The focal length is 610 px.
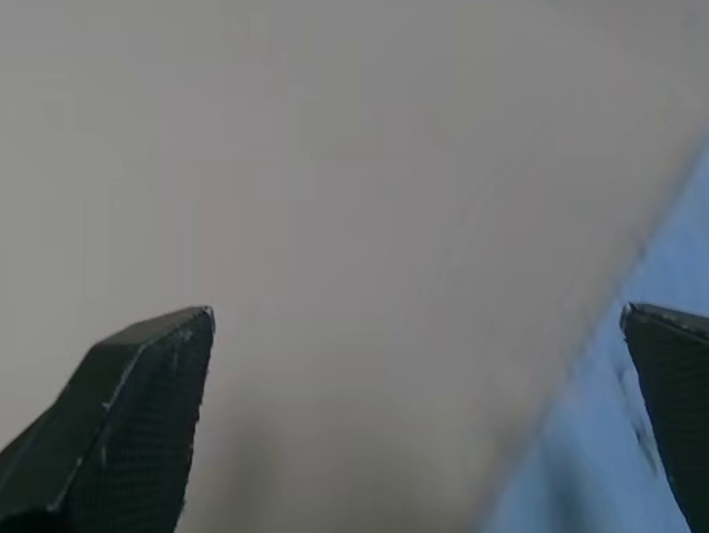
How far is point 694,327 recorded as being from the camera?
8.4 cm

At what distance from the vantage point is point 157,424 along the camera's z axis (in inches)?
3.03

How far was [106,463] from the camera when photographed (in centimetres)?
6.4

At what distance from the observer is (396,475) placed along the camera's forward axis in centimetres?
15.3

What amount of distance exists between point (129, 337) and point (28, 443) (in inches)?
0.80

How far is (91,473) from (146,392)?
0.046 ft

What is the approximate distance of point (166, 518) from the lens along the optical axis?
0.257 feet

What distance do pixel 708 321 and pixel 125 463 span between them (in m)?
0.081

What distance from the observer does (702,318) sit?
0.294 ft

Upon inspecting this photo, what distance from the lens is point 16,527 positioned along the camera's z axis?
0.187ft

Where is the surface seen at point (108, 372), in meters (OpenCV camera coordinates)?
(-0.029, 0.012, 0.070)

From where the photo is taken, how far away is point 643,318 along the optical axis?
0.318 ft

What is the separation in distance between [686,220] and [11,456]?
0.896 feet

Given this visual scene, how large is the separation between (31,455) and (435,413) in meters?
0.124

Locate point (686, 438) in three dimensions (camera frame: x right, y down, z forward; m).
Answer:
(0.047, 0.024, 0.084)

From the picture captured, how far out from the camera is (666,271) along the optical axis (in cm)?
23.2

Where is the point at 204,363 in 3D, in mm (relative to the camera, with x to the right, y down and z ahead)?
(-25, 16, 100)
